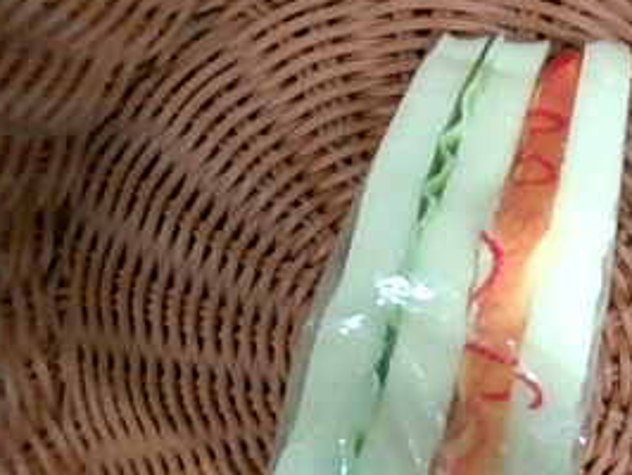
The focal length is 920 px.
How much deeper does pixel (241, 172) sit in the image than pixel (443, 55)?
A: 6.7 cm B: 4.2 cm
B
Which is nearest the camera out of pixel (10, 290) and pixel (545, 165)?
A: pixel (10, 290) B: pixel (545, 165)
B
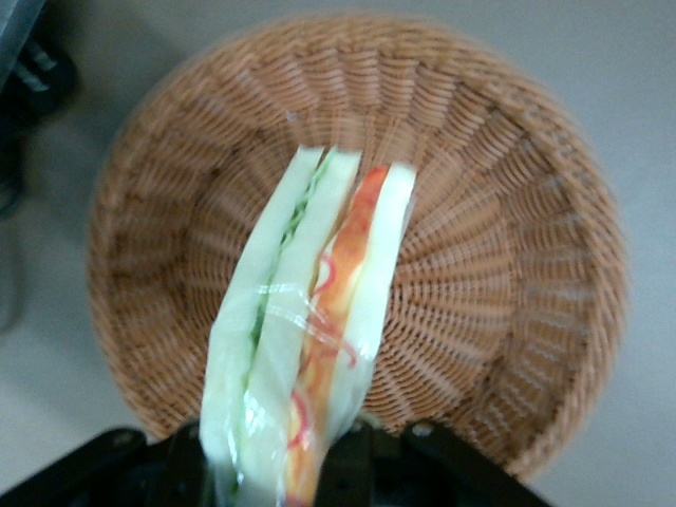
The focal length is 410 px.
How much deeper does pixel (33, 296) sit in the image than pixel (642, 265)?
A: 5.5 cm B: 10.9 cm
A
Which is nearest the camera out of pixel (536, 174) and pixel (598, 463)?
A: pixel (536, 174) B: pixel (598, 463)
A
